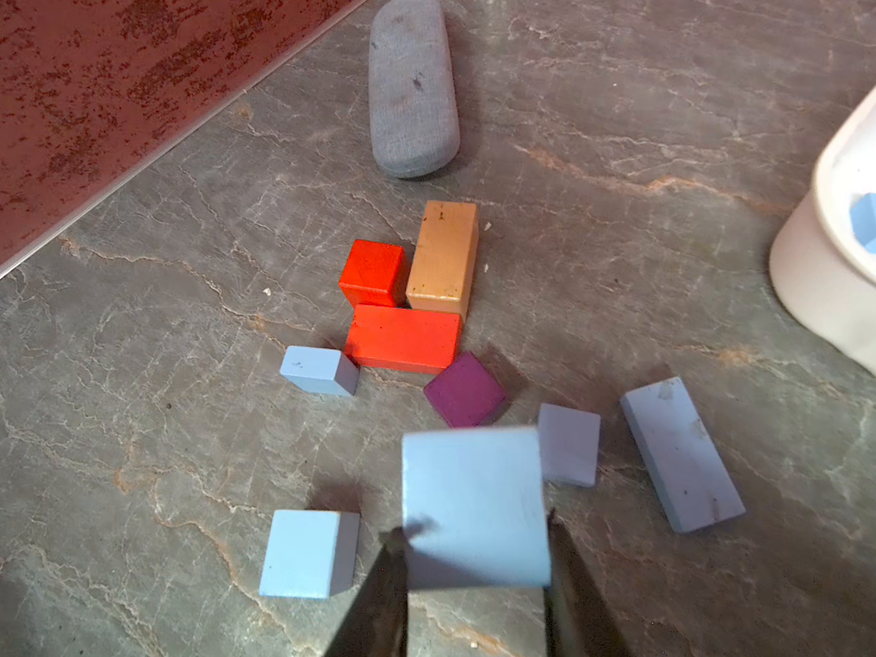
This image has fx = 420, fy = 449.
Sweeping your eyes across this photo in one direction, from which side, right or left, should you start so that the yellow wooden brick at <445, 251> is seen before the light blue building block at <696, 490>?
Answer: left
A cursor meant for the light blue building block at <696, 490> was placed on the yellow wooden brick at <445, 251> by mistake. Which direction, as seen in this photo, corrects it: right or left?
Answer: right
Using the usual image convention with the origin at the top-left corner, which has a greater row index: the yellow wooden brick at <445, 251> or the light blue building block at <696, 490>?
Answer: the light blue building block
